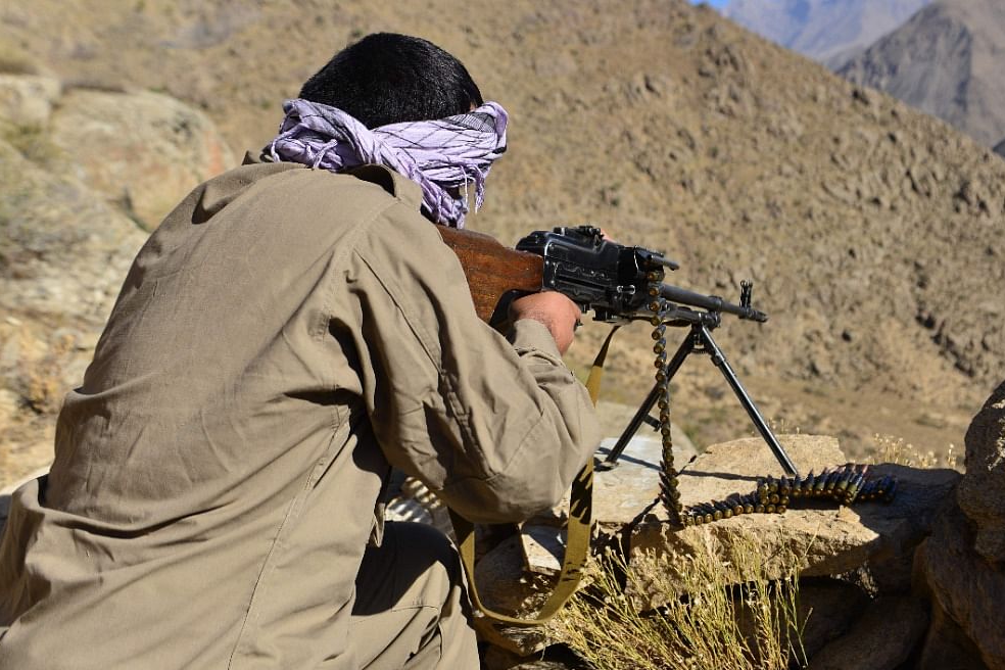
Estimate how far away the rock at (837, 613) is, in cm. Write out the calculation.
Edges: (807, 580), (807, 658)
Actual size ≈ 24.5 cm
Apparent size = 658 - 580 = 78 px
Focal length ≈ 800 px
Distance = focal length · actual size / apparent size = 800 · 24.5 / 78 = 251.3 cm
